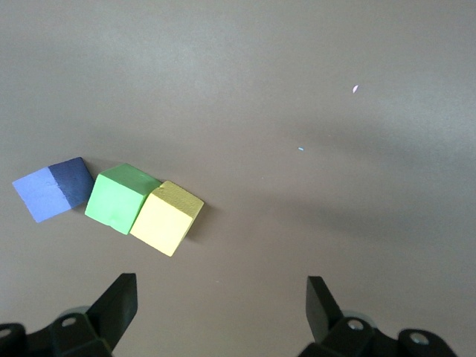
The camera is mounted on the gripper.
[request] I need the width of the small matte yellow cube at (171, 208). Measure in centimeters.
[reply] 6.0 cm
[request] I'm about to grab the green cube at (123, 187). How wide is it? Measure in centimeters.
[reply] 6.1 cm
[request] Find the true width of the blue-purple block at (55, 189). Measure in centimeters.
[reply] 5.7 cm
[request] How far does the small matte yellow cube at (171, 208) sit from the blue-purple block at (55, 189)? Measure in centimeters.
[reply] 14.9 cm
